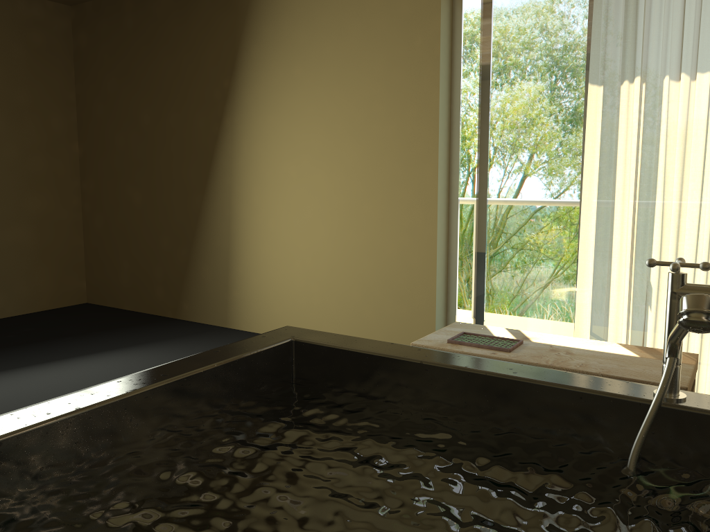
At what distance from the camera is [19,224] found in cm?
516

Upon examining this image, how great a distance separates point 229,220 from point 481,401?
3.63 metres

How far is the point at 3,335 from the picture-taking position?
178 inches

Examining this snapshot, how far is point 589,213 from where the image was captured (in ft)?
10.4

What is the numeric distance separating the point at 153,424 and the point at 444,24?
3.10 meters

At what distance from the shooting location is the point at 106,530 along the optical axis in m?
0.89

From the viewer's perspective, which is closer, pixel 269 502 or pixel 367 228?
pixel 269 502

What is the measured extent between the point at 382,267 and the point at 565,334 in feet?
3.86

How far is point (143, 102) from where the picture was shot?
502 centimetres

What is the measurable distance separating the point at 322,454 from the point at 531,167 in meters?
2.78

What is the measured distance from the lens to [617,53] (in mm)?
3040

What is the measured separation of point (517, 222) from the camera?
3.61 metres

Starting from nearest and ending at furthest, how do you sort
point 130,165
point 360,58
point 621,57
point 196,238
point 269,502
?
point 269,502 → point 621,57 → point 360,58 → point 196,238 → point 130,165

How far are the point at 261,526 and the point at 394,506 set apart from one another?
207 millimetres

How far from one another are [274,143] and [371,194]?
88 centimetres

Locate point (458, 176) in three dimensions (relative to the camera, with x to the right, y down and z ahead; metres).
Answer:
(0.64, -0.49, 3.77)

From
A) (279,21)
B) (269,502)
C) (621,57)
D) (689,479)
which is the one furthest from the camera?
(279,21)

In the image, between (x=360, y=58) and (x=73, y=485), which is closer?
(x=73, y=485)

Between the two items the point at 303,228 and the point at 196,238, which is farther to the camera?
the point at 196,238

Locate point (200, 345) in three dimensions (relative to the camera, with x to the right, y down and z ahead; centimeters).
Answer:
(-107, 62, 427)

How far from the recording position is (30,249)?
5.25 m

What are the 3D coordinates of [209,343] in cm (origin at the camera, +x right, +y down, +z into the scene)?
(-102, 61, 430)

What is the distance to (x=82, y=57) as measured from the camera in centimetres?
540
